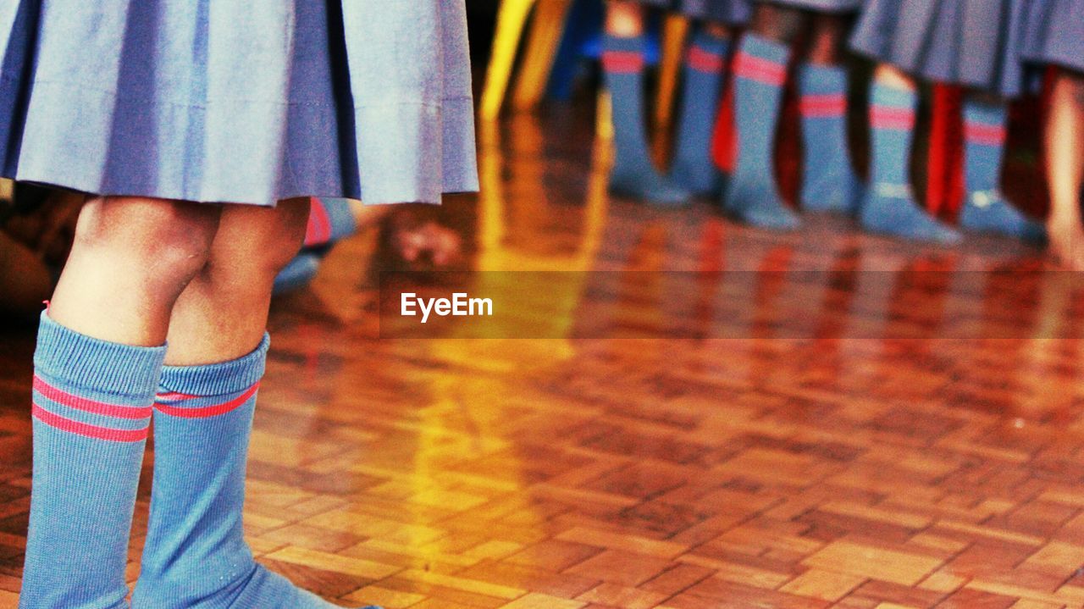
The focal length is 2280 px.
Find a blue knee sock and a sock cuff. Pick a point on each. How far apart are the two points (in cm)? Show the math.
Blue knee sock: pixel (206, 495), depth ≈ 194.4 cm
Sock cuff: pixel (96, 361), depth ≈ 177.6 cm
Difference across the image ≈ 13.3 cm
Depth difference = 194.4 - 177.6 = 16.8 cm
Total distance = √(difference across the image² + depth difference²) = √(13.3² + 16.8²) = 21.4 cm
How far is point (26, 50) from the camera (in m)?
1.738
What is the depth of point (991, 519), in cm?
260.4
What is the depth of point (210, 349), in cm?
193.6
